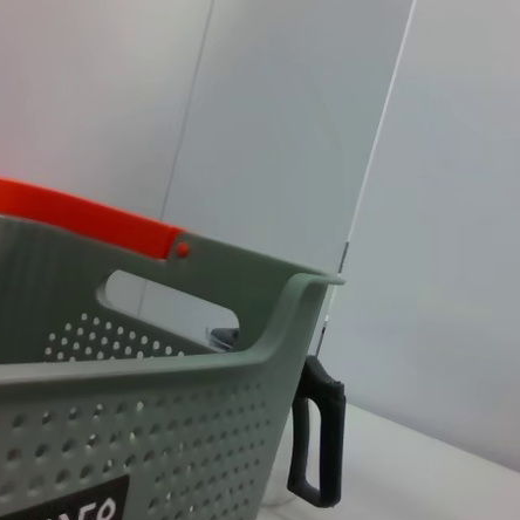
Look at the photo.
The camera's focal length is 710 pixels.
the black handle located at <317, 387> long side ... 10.3 centimeters
